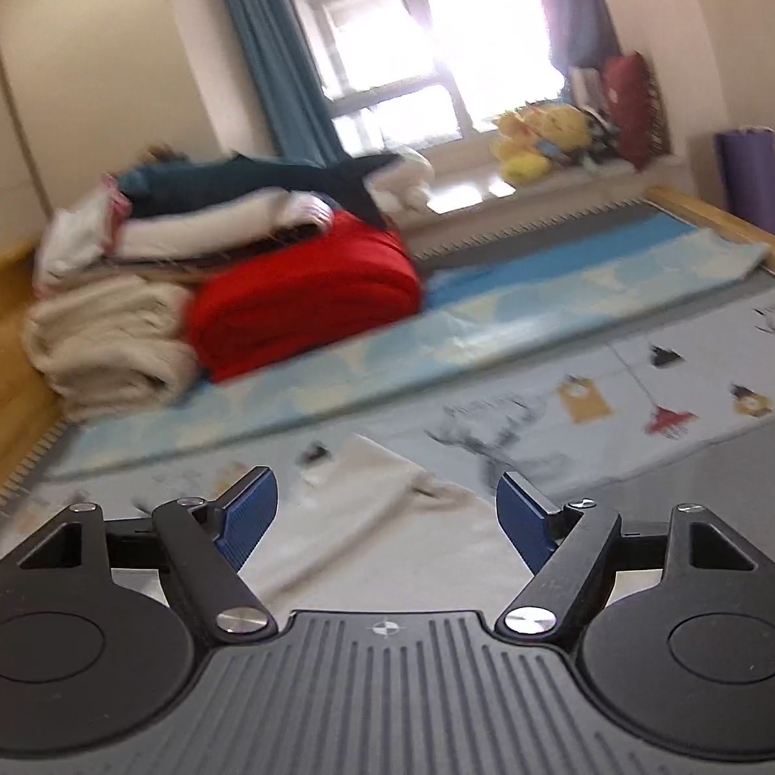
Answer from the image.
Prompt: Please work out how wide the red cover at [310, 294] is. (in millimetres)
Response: 258

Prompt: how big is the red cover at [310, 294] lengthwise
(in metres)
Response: 0.594

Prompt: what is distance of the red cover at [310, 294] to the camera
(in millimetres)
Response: 1122

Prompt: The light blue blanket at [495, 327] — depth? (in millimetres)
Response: 1020

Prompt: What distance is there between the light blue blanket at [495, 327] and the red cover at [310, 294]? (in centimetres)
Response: 42.6

